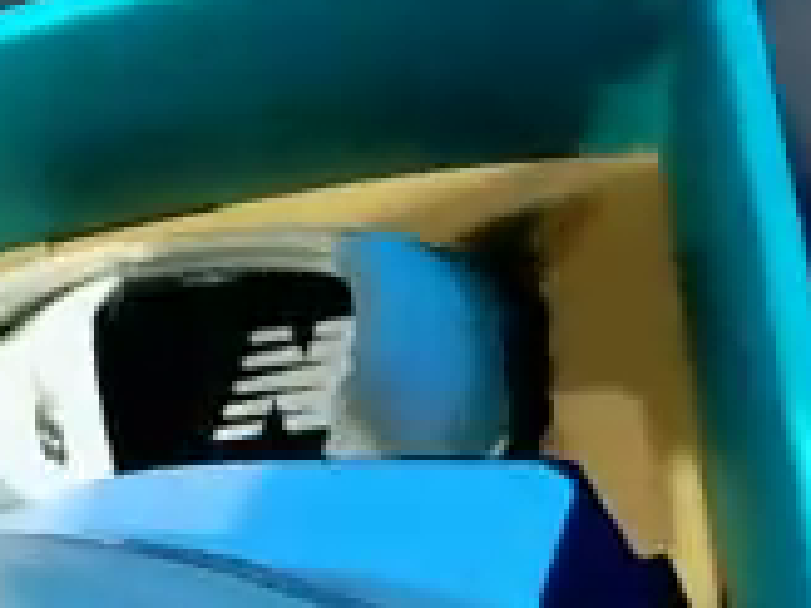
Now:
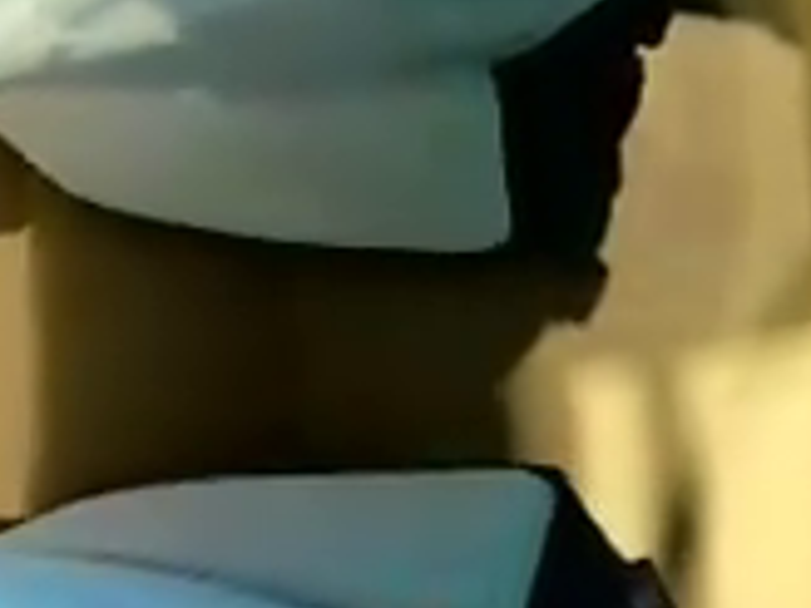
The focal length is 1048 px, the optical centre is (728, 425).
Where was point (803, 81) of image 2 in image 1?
[640, 410]
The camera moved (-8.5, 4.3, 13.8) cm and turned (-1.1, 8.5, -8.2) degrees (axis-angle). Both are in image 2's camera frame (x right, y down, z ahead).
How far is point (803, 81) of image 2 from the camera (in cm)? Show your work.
Same point in image 1: (640, 410)
Lens distortion: too large to triangulate
Depth ≈ 17.3 cm
